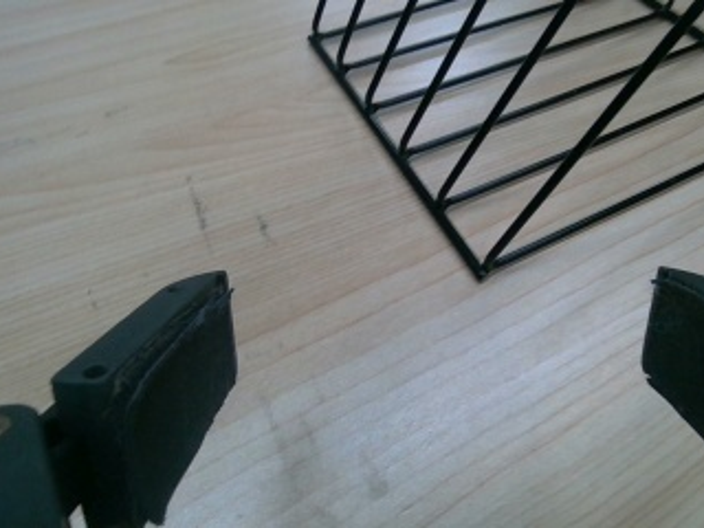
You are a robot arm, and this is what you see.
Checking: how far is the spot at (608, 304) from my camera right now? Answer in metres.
0.165
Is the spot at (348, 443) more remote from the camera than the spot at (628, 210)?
no
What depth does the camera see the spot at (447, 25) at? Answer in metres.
0.254
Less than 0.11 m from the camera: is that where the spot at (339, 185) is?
no
